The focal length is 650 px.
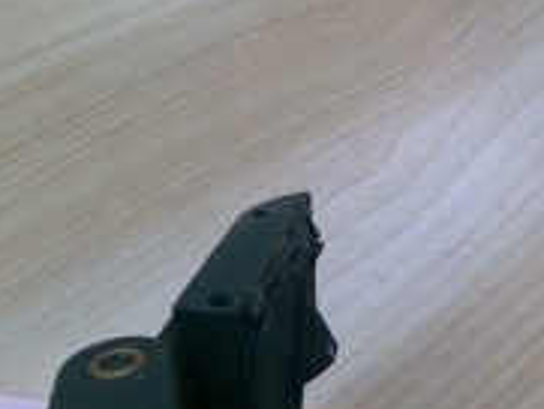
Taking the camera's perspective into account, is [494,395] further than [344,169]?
No

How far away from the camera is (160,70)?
20.2 cm

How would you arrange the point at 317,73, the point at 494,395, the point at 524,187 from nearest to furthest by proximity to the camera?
the point at 494,395, the point at 524,187, the point at 317,73

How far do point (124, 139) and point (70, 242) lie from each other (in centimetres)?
3.2

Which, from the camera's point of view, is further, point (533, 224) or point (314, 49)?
point (314, 49)

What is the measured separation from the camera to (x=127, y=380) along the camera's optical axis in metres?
0.07

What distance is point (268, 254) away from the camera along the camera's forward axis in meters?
0.09

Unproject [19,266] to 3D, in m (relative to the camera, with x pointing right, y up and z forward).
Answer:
(-0.062, -0.016, 0.182)

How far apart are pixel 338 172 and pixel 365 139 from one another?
0.51 inches

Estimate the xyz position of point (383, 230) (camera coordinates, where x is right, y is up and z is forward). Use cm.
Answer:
(3.0, -0.7, 17.6)

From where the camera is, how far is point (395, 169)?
182 mm

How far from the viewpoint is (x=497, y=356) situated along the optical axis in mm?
159

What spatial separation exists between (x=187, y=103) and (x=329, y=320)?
0.246 ft

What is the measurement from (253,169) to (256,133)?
1.1cm

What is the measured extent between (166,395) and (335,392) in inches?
3.92

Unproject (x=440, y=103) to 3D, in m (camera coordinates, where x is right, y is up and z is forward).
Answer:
(0.050, 0.030, 0.189)

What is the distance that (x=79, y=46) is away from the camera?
0.679 feet

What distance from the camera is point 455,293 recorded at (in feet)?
0.55

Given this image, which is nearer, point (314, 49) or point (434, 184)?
point (434, 184)

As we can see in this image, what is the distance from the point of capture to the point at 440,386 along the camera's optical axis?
158 mm

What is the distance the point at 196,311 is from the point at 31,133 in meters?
0.14

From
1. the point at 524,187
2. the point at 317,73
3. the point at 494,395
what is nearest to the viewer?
the point at 494,395

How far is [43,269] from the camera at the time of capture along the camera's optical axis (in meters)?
0.18
